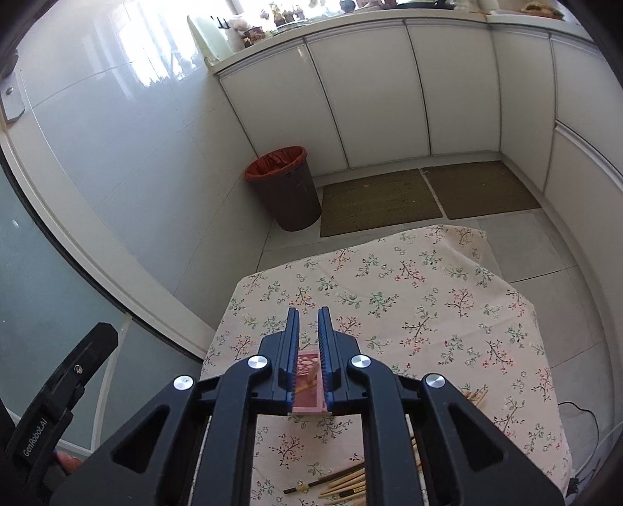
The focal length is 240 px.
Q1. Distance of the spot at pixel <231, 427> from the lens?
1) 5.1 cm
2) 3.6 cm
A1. 1) 5.1 cm

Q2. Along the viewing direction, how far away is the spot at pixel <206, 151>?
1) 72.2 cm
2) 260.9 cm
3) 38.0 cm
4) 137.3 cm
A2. 1) 72.2 cm

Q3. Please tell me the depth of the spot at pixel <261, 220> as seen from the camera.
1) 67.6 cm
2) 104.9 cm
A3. 2) 104.9 cm

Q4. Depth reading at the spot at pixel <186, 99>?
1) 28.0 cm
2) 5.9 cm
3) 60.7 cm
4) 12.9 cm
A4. 3) 60.7 cm

